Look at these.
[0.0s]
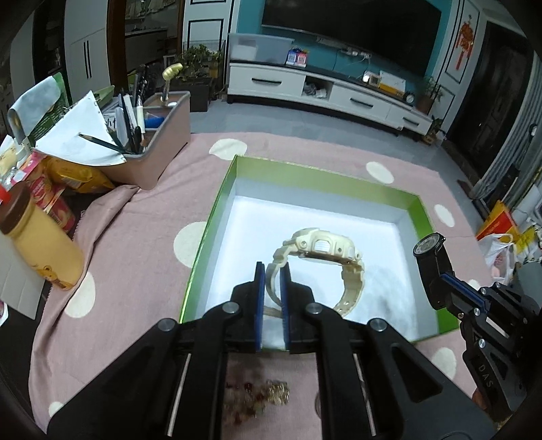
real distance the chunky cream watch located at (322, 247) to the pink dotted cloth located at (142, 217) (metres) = 0.25
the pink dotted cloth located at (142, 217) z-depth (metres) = 0.25
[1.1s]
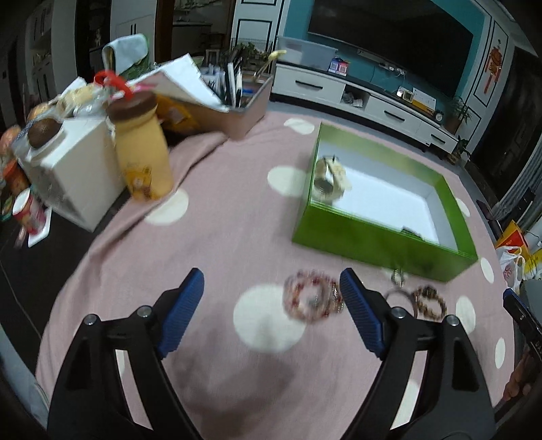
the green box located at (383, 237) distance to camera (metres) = 0.20
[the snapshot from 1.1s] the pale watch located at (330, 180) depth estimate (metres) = 0.28
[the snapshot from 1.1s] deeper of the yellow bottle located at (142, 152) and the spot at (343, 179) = spot at (343, 179)
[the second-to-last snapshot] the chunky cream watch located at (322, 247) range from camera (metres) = 0.12
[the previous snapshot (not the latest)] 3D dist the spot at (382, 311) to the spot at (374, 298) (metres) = 0.02
